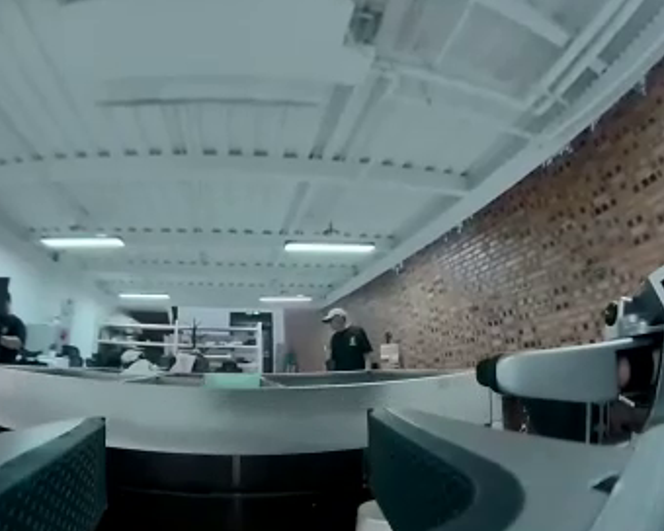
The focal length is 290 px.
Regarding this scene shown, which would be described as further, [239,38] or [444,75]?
[444,75]

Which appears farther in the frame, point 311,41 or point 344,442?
point 311,41

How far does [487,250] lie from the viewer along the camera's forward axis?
3.057 metres

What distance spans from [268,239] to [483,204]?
9.233 ft

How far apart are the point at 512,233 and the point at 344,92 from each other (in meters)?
1.985

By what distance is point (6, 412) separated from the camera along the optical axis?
7.95 inches

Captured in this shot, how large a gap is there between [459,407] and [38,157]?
345.2 centimetres

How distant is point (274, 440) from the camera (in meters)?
0.312

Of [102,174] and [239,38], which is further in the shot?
[102,174]

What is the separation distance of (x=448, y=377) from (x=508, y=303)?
2.818m

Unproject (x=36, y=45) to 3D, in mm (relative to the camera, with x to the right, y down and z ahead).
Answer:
(-1688, -1434, 964)

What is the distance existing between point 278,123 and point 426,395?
235.4cm

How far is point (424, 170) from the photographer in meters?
3.158

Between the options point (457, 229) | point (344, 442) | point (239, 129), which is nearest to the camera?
point (344, 442)

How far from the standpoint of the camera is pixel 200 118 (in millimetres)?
2003

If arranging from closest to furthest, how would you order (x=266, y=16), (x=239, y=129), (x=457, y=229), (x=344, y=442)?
(x=344, y=442), (x=266, y=16), (x=239, y=129), (x=457, y=229)

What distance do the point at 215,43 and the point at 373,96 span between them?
1284mm

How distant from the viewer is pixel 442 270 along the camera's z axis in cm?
370.9

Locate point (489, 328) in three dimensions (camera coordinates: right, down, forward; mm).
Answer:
(1611, 620, 2961)

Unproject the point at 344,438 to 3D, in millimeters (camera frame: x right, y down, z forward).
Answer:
(24, 210, 337)

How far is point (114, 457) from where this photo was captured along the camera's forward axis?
1.713ft

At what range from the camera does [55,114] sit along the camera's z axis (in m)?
1.489

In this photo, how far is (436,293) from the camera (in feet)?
12.407
